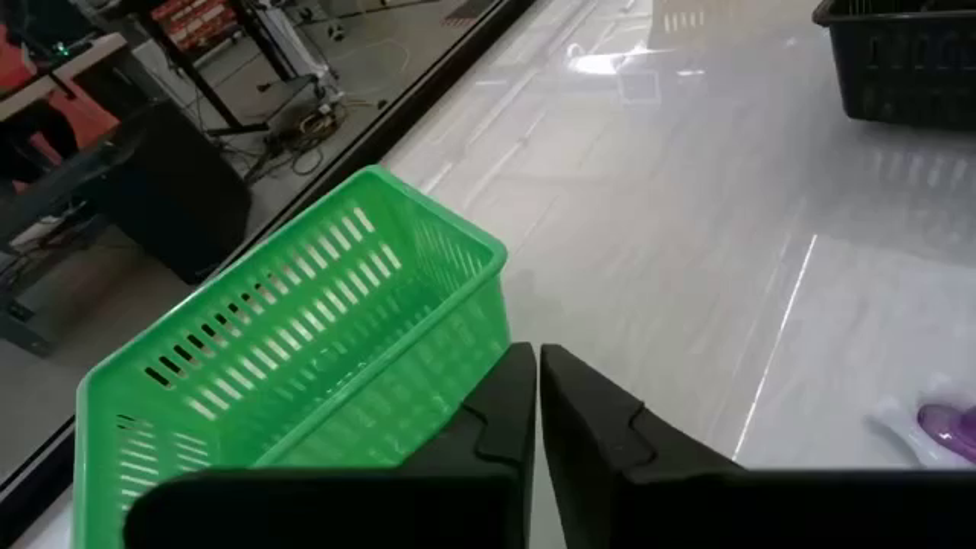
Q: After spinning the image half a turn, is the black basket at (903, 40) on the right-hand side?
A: no
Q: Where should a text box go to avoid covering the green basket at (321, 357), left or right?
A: right
